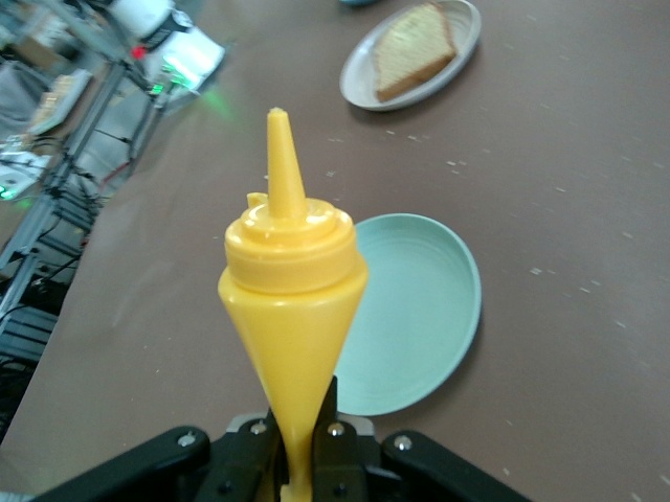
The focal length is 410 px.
| nearest pick (the spot at pixel (511,302), the spot at pixel (471,20)) | the spot at pixel (511,302) |
| the spot at pixel (459,388) distance to camera | 32.3 cm |
| est. distance the spot at pixel (559,203) to the spot at pixel (511,302) | 10.1 cm |
| depth to the spot at pixel (244,42) | 97.1 cm |
| the spot at pixel (72,357) observed depth | 67.9 cm |
| camera depth of the spot at pixel (559,203) | 35.3 cm |
| the spot at pixel (534,259) depth estimate | 34.1 cm |
